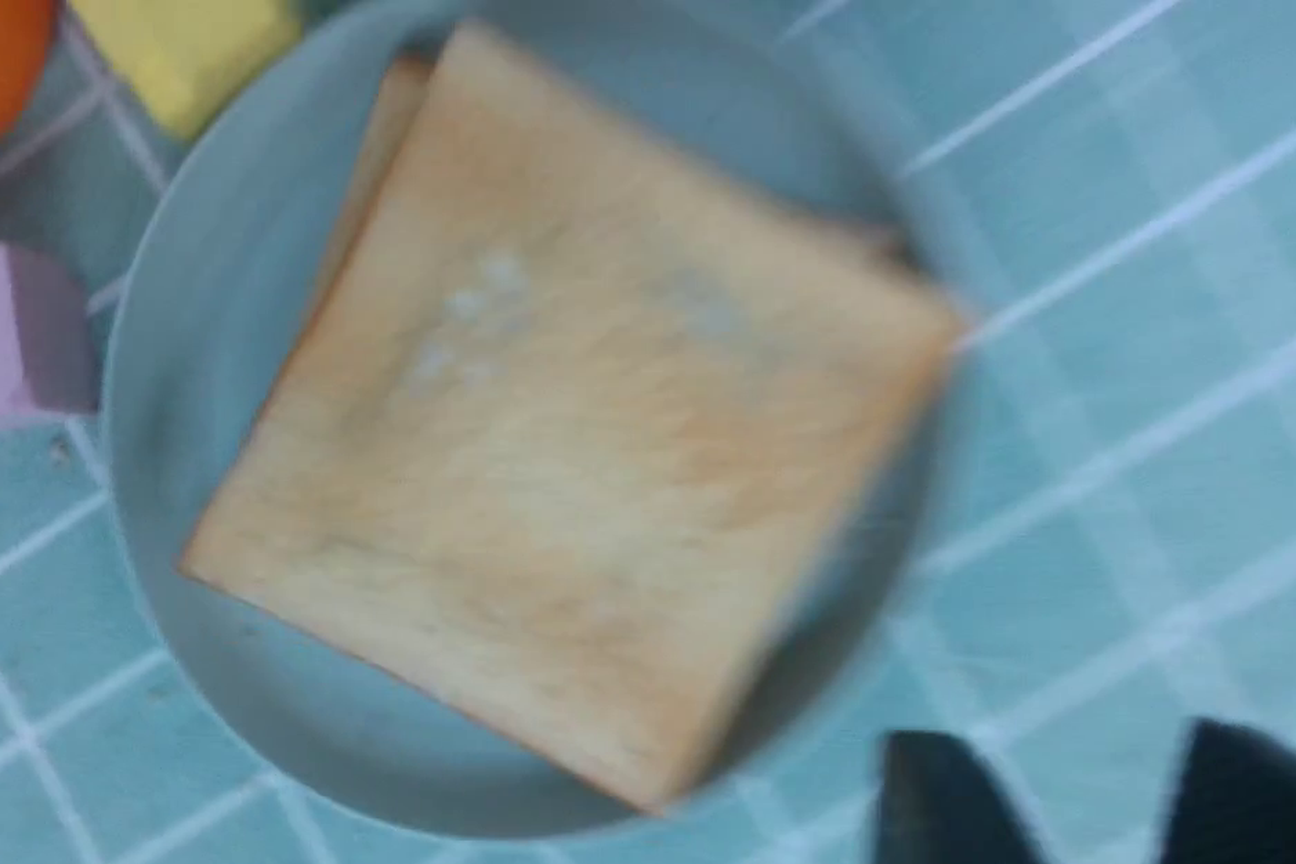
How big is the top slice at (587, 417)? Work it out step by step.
True size ≈ 12.3 cm
Edge pixels: (441, 698), (715, 172)
Size in pixels = sqrt((715 - 441)^2 + (698 - 172)^2) = 593 px
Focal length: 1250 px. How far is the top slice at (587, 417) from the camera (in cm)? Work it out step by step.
Depth = focal length * true size / size in pixels = 1250 * 12.3 / 593 = 25.9 cm
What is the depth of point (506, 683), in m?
0.262
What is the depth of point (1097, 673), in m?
0.298
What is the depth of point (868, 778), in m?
0.104
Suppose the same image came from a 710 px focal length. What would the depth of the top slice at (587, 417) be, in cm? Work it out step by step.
Depth = focal length * true size / size in pixels = 710 * 12.3 / 593 = 14.7 cm
